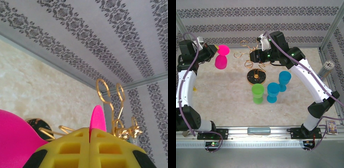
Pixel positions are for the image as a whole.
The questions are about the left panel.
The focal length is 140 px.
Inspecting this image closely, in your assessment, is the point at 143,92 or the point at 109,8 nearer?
the point at 109,8

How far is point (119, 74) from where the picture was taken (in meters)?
0.828

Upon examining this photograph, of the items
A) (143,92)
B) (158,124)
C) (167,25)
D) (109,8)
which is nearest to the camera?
(109,8)

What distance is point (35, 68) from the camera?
536mm

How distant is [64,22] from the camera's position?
45.7 cm

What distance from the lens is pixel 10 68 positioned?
449mm

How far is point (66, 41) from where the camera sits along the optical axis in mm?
538

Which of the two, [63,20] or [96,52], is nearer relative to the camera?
[63,20]

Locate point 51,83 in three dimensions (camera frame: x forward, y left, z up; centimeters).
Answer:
(59.1, 13.7, 0.4)

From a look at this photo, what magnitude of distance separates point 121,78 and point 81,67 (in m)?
0.306

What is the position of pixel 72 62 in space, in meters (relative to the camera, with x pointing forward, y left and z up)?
(0.676, 0.055, 0.103)

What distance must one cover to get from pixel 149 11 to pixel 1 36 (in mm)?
490

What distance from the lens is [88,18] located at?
1.468 feet

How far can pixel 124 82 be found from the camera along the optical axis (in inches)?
37.20

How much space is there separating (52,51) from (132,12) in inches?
13.25

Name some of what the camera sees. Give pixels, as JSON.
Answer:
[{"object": "rack", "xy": [112, 117]}]

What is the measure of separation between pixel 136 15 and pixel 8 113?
0.472 m

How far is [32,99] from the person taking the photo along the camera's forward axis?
19.13 inches
